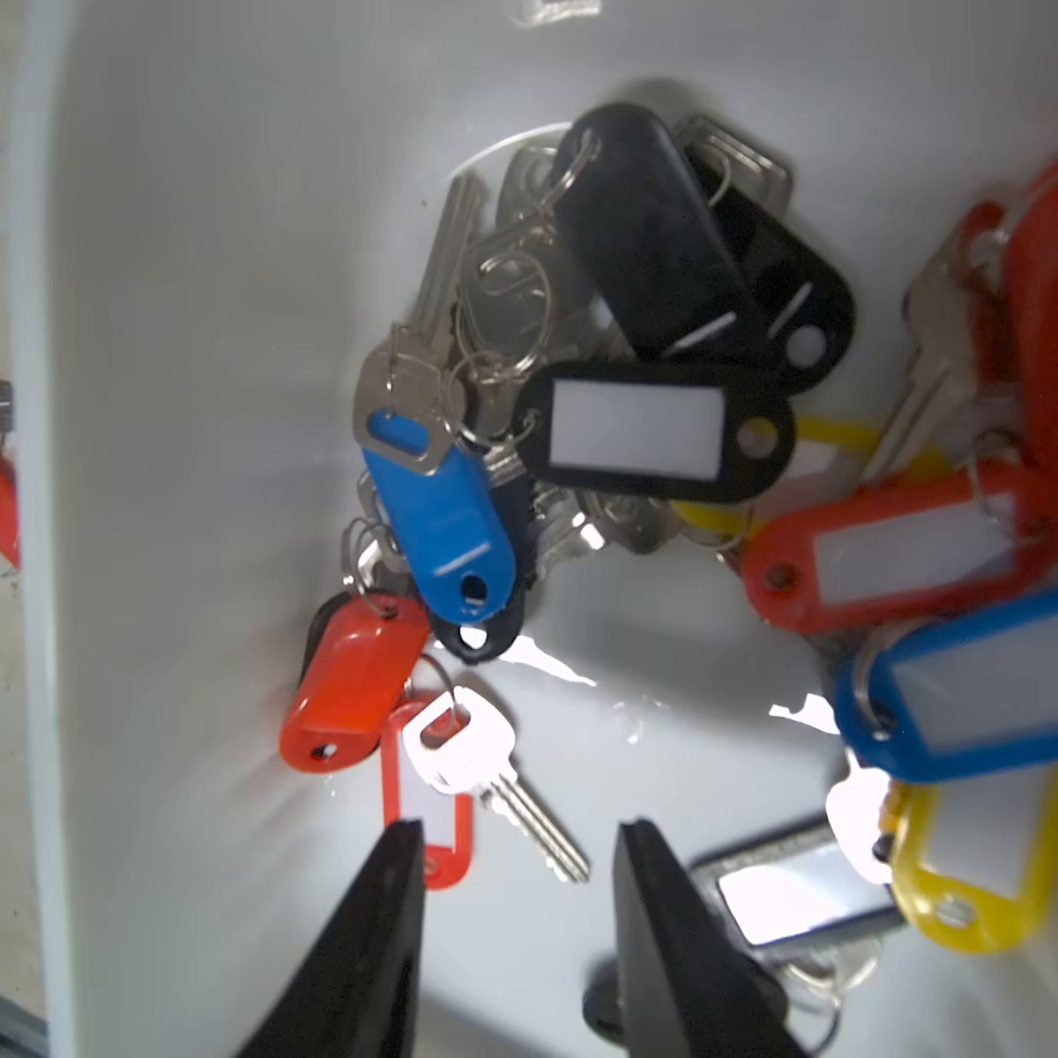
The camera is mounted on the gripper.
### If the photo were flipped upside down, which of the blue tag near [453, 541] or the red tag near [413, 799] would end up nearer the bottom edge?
the blue tag

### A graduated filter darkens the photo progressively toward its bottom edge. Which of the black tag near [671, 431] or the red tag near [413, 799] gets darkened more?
the red tag

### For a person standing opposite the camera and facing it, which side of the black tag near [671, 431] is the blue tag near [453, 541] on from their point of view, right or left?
right

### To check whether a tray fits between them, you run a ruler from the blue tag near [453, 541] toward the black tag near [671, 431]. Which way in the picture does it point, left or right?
right

